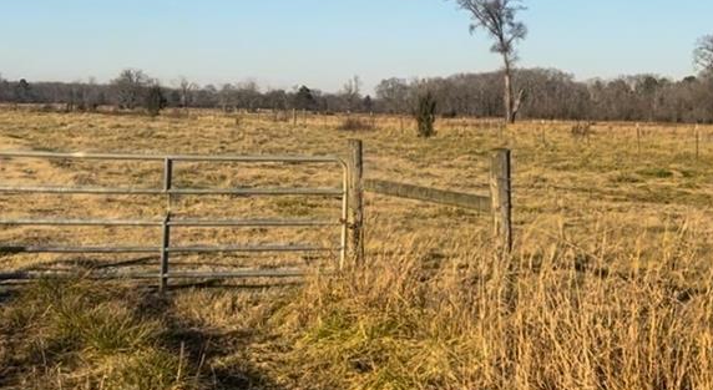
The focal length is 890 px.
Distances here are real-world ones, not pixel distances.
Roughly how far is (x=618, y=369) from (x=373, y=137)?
37767mm

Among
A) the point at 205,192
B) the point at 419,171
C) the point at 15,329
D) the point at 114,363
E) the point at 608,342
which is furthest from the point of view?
the point at 419,171

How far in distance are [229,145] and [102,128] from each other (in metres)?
12.1

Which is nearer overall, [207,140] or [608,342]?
[608,342]

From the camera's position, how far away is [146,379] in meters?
5.33

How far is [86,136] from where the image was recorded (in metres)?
36.1

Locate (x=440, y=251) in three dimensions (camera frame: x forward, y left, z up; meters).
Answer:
(11.05, -1.05, -0.70)

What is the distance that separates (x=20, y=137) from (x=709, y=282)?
33.6 metres

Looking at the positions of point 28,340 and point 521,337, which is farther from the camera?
point 28,340

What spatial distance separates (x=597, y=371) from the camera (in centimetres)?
475

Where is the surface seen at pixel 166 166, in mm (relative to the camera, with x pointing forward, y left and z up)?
(8637, 1840, 279)

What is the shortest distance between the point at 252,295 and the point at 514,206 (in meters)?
9.01

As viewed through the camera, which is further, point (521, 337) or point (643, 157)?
point (643, 157)

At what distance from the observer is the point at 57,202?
15.9m

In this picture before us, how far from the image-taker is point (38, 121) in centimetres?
4968

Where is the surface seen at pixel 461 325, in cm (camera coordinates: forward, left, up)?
(609, -72, -90)

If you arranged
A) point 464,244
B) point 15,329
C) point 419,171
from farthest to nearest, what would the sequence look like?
point 419,171, point 464,244, point 15,329

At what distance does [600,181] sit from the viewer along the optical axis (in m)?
22.9

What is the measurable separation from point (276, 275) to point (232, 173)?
13506 mm

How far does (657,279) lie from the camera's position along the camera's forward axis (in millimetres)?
5103

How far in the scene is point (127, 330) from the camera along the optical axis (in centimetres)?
631

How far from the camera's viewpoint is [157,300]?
26.5 ft

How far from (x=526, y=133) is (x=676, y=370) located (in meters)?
43.9
